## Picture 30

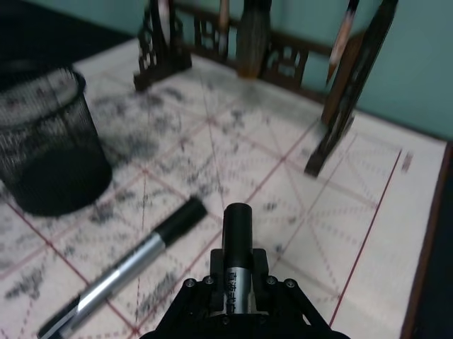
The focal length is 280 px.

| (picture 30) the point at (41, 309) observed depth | 18.5 cm |
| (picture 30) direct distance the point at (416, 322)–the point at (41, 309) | 25.3 cm |
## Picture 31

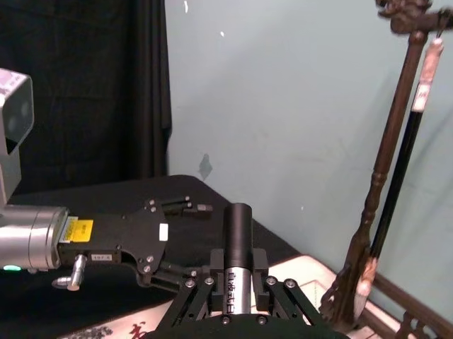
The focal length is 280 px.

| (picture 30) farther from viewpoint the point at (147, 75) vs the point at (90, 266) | The point at (147, 75) |
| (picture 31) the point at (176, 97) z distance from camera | 83.5 cm |
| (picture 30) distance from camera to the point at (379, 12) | 20.7 cm |
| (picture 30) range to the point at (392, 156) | 30.4 cm |
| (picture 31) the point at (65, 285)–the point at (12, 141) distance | 13.0 cm |
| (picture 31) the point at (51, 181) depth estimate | 77.7 cm |
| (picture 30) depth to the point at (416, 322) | 18.7 cm |
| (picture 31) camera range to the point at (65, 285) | 23.8 cm |
